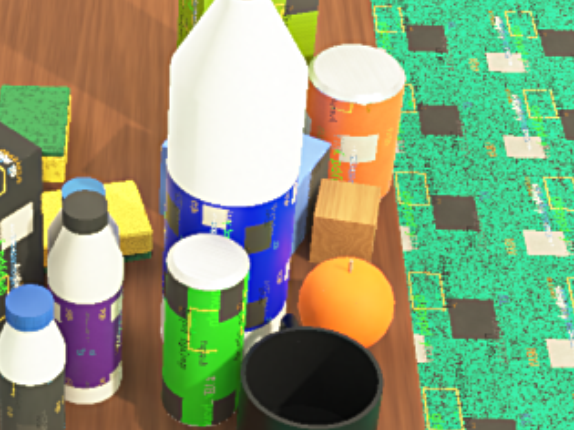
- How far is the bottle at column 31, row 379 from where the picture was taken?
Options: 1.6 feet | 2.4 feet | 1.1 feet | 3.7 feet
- 3.7 feet
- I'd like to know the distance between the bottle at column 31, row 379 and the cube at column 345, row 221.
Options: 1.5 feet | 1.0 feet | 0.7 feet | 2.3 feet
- 1.0 feet
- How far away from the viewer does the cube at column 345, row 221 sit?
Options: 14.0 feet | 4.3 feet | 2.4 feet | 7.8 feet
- 4.3 feet
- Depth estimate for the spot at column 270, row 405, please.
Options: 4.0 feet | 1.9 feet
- 4.0 feet
